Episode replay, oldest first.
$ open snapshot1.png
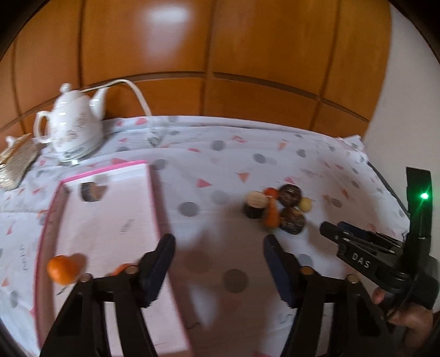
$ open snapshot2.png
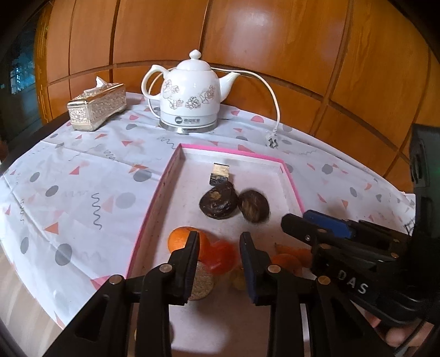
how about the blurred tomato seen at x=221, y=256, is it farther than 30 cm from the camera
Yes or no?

no

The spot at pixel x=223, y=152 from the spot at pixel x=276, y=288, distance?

Best guess: 24.6 cm.

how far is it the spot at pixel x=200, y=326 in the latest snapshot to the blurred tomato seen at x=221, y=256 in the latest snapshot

The distance is about 7.2 cm.

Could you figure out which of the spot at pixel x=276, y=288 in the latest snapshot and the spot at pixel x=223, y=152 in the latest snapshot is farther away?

The farther one is the spot at pixel x=223, y=152 in the latest snapshot.

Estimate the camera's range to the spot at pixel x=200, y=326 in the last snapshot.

Close to 11.6 cm.

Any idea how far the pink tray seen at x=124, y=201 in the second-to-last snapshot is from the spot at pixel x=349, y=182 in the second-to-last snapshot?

It comes to 53.7 cm.

